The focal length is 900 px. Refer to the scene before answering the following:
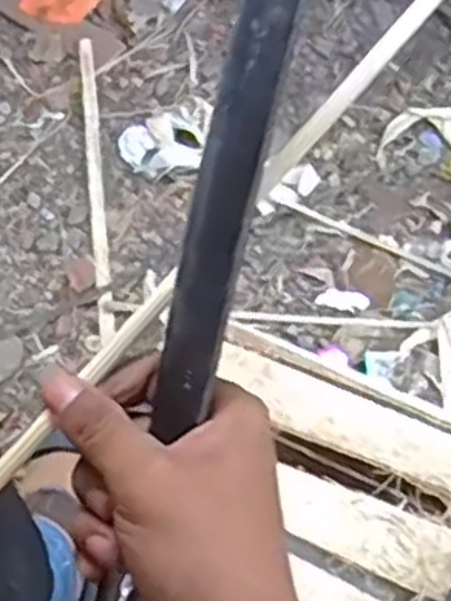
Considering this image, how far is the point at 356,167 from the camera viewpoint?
5.358 ft

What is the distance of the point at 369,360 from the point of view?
4.655ft

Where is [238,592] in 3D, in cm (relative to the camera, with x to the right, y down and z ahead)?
(0.4, 9.1, 29.1)

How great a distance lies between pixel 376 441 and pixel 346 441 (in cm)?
3.0

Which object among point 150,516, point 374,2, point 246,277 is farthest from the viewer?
point 374,2

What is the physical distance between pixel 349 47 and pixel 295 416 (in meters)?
1.078

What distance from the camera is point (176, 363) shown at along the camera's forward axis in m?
0.337

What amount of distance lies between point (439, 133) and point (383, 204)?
0.214m

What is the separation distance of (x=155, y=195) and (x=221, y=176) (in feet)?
4.178

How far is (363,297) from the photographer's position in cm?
148.1

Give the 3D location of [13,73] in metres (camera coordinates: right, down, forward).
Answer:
(-0.421, -0.450, 1.742)

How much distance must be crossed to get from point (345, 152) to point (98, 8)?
620 millimetres

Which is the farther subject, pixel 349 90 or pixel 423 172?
pixel 423 172

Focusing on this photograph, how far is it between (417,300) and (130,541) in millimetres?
1228

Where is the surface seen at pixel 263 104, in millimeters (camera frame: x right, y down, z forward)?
(13, -69, 310)

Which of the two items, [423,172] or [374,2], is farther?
[374,2]

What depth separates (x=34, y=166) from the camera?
1620mm

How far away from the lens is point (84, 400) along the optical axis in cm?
32.4

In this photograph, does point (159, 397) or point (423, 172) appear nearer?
point (159, 397)

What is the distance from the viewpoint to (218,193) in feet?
1.072

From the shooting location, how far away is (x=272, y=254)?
4.991 ft

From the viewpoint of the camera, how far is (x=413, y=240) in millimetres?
1550

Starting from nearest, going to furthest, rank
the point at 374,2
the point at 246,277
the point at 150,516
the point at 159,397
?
1. the point at 150,516
2. the point at 159,397
3. the point at 246,277
4. the point at 374,2
